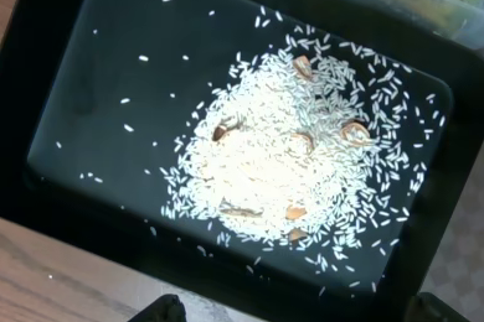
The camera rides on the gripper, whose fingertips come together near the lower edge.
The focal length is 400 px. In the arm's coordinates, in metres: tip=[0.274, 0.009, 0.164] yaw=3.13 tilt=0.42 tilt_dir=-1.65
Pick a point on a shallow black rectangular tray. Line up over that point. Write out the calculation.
Shallow black rectangular tray: pixel (8, 165)
Where the gripper would land: (283, 215)
Error right in the picture ≈ -0.173 m
Error up in the picture ≈ 0.031 m
Picture right, in the arm's axes = (cos(yaw), sin(yaw)) = (cos(3.13), sin(3.13)) = (-1.000, 0.012)
Picture up, in the arm's axes = (-sin(yaw), cos(yaw)) = (-0.012, -1.000)
Move = error right × picture right + error up × picture up = -0.173 × (-1.000, 0.012) + 0.031 × (-0.012, -1.000) = (0.173, -0.033) m
Goal = tip + move = (0.274, 0.009) + (0.173, -0.033) = (0.447, -0.024) m
Length of the move = √(0.173² + (-0.033)²) = 0.176 m
Lined up to begin with (within 0.02 m)? 0.176 ≥ 0.02, so no
